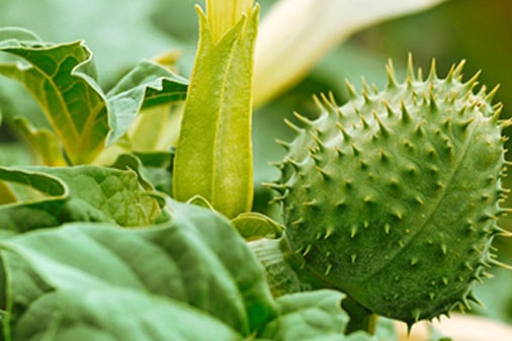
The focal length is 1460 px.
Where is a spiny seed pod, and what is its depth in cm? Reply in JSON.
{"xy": [399, 192], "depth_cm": 23.0}
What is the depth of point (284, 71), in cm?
33.1
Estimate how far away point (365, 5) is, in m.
0.325
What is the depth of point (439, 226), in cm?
23.1
